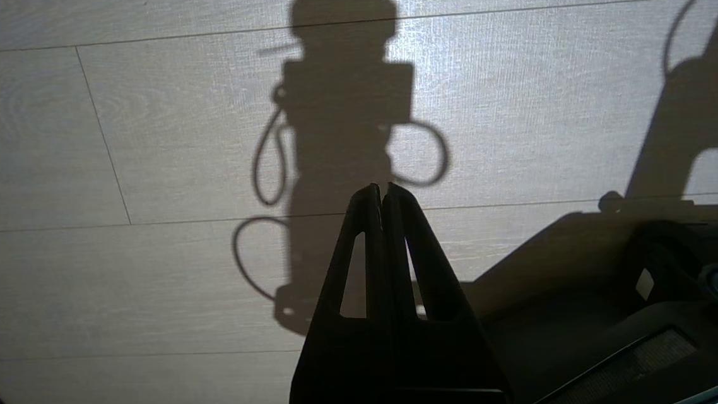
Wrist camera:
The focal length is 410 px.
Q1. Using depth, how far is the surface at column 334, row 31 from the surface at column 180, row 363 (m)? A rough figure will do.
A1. Around 0.48 m

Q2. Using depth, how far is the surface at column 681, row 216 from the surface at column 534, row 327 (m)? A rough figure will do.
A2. Around 0.21 m

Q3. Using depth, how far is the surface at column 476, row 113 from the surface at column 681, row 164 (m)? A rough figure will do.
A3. Around 0.23 m

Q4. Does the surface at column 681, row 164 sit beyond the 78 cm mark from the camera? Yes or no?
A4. No

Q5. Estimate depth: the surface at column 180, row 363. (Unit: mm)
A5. Around 556 mm

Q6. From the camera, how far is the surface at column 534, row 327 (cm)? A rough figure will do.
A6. Around 46 cm

